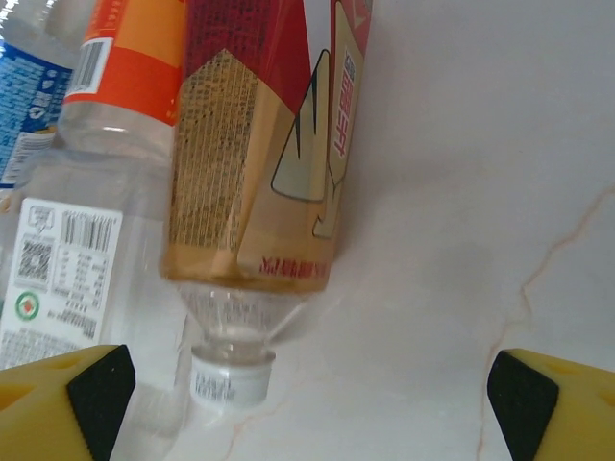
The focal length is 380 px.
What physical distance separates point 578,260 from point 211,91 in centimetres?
14.4

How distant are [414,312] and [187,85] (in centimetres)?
12.3

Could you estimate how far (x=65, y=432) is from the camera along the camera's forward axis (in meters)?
0.071

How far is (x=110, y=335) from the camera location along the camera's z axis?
150 millimetres

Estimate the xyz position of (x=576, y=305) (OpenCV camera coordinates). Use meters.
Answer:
(0.099, 0.028, 0.137)

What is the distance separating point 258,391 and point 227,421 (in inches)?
2.32

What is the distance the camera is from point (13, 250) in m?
0.171

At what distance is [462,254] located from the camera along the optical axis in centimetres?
15.2

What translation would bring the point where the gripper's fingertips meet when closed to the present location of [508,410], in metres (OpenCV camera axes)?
(0.045, 0.008, -0.008)

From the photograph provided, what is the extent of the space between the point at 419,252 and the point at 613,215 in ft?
0.228

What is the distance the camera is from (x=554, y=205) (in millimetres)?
143

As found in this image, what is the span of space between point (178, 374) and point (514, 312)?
6.31 inches

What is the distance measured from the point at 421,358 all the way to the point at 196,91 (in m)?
0.133

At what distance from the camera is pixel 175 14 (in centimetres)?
14.9

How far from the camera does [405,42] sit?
0.557ft

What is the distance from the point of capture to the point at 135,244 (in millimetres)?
151

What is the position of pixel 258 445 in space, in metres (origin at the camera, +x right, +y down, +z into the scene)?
(-0.022, 0.100, 0.175)

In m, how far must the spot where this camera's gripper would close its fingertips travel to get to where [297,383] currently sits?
0.086

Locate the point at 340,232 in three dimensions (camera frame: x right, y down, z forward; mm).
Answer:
(16, 1, 171)

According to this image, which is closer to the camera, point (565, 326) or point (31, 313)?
point (565, 326)

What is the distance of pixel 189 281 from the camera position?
4.86 inches

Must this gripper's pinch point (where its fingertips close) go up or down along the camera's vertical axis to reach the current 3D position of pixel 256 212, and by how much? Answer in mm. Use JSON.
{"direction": "up", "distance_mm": 39}

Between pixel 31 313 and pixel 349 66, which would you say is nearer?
pixel 349 66

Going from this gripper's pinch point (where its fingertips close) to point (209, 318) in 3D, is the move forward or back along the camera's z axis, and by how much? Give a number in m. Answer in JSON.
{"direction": "forward", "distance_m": 0.037}
